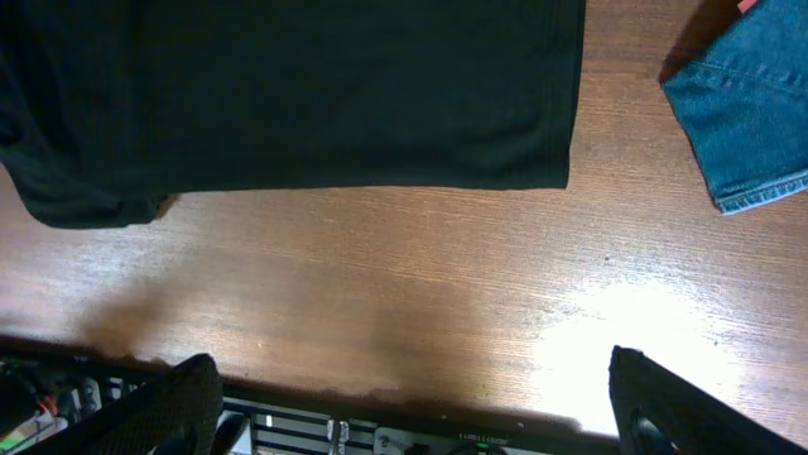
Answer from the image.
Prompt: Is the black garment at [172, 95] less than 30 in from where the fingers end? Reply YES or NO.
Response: YES

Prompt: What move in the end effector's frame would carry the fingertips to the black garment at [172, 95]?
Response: 8.0 in to the left, 1.1 in up, 11.8 in forward

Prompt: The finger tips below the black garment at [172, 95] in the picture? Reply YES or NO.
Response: YES

